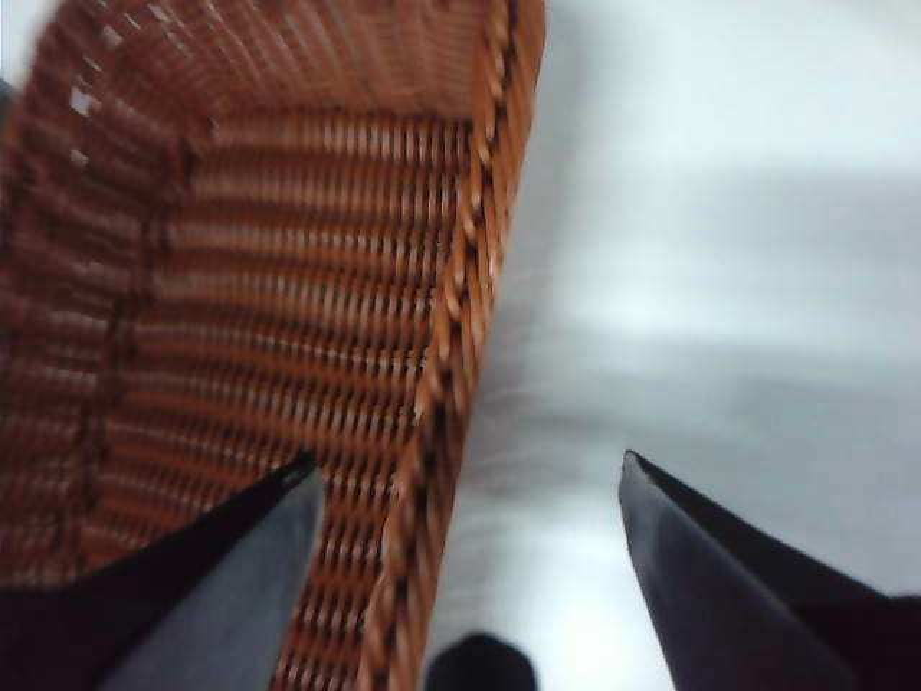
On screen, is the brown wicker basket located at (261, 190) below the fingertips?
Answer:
No.
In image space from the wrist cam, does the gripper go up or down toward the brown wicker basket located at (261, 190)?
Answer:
Up.
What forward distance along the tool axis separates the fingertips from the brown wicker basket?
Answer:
15.6 cm.
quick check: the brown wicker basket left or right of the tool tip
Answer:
Left.
